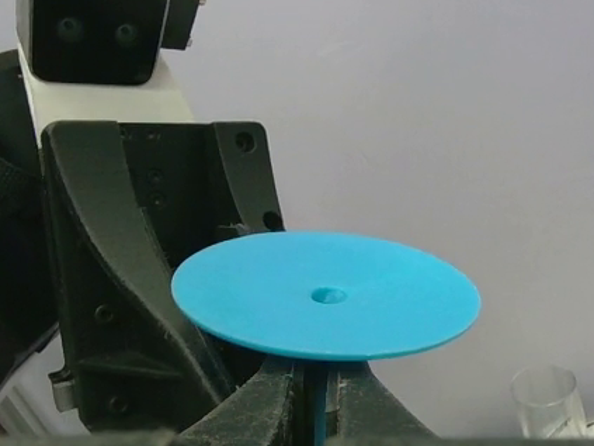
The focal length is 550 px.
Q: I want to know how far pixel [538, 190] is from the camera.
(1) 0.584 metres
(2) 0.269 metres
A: 1
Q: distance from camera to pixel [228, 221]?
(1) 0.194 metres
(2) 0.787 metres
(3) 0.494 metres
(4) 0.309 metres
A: 1
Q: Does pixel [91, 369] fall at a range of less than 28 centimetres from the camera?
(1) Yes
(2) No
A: 1
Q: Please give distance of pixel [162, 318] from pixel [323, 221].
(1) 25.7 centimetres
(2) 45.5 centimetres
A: 2
